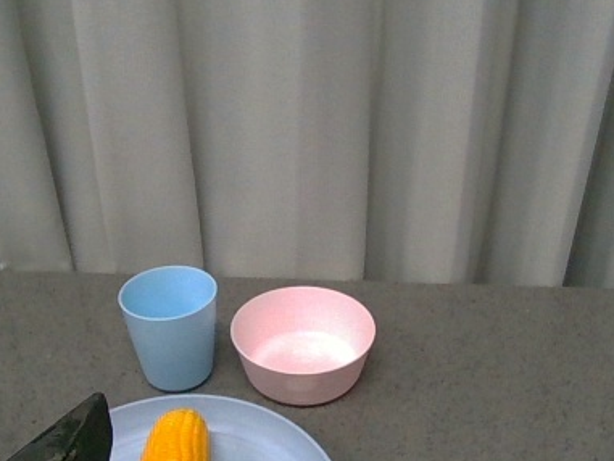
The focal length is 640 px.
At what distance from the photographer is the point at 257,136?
2.007 feet

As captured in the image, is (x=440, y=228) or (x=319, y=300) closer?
(x=319, y=300)

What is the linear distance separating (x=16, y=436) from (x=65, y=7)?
1.207ft

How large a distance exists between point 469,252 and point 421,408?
0.759ft

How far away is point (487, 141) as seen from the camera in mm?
635

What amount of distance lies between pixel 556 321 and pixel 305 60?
339mm

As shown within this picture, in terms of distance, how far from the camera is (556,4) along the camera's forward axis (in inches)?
22.31

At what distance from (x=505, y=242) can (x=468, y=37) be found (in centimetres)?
23.3

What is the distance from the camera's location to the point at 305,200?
632mm

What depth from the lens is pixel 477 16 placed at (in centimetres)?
54.8

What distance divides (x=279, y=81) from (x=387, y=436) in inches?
12.44

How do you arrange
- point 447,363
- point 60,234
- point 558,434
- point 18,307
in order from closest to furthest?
1. point 558,434
2. point 447,363
3. point 18,307
4. point 60,234

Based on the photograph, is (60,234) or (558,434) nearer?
(558,434)

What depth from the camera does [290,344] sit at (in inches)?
22.45

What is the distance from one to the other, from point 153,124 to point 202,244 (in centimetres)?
14.1

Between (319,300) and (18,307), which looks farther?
(18,307)

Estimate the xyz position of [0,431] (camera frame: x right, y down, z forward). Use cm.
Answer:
(-23.5, 15.4, 48.3)

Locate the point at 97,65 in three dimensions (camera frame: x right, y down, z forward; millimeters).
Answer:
(-183, -144, 569)

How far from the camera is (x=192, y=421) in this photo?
0.44 metres

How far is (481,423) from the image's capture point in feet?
1.60

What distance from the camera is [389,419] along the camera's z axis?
493 millimetres

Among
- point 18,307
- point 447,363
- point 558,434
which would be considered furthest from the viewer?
point 18,307

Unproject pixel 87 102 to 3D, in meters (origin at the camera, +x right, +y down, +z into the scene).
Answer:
(-0.198, -0.115, 0.585)
